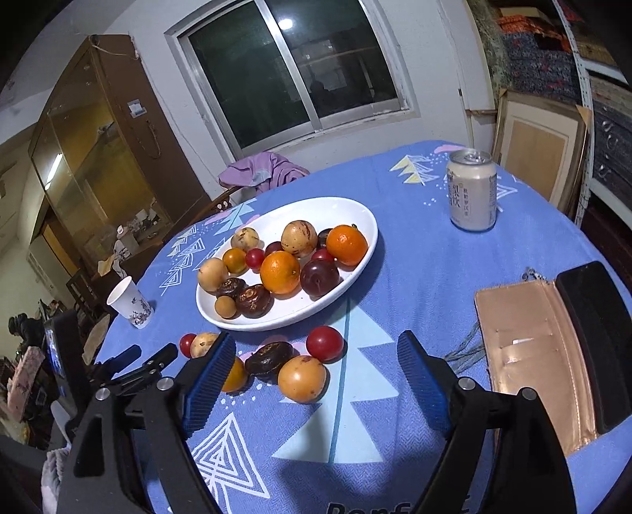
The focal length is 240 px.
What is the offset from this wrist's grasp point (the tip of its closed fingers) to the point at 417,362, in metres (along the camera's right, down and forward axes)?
(0.040, 0.002, -0.039)

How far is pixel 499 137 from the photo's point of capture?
36.31 inches

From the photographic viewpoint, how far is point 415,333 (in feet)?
0.638

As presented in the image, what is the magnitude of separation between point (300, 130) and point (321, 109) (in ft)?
0.607

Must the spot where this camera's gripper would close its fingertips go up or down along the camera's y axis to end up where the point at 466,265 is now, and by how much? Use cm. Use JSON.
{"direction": "up", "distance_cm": 4.1}

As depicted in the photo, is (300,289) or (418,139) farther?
(418,139)

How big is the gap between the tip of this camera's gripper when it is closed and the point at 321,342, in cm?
7.1

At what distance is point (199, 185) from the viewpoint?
4.461 ft

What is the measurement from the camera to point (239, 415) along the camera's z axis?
19.1 cm

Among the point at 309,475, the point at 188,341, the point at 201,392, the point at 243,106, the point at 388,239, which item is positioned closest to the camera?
the point at 201,392

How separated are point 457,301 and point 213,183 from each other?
155.2 centimetres

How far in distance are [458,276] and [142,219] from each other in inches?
72.66

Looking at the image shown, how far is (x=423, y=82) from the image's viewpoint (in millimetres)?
924

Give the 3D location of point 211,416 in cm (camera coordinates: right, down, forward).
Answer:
(-10.7, 14.7, 19.6)

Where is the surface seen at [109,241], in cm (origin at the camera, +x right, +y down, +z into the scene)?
(-166.1, -22.4, 140.7)

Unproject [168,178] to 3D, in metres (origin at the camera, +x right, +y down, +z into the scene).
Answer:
(-0.831, -0.510, 1.099)

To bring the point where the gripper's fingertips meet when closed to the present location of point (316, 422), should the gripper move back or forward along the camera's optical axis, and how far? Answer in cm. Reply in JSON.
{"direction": "forward", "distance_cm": 3.8}

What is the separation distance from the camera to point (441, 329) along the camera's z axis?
0.186m

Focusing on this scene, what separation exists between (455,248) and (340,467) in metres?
0.249

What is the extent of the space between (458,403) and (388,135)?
1.399 metres

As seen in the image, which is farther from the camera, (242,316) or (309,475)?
(242,316)

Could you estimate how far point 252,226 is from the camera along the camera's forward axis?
1.337 feet

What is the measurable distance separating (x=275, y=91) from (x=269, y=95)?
0.137 feet

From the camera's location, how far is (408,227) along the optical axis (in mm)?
305

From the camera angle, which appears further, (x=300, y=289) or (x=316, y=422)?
(x=300, y=289)

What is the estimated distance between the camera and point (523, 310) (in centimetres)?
15.3

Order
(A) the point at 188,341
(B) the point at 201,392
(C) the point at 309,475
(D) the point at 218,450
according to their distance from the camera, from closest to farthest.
(B) the point at 201,392, (C) the point at 309,475, (D) the point at 218,450, (A) the point at 188,341
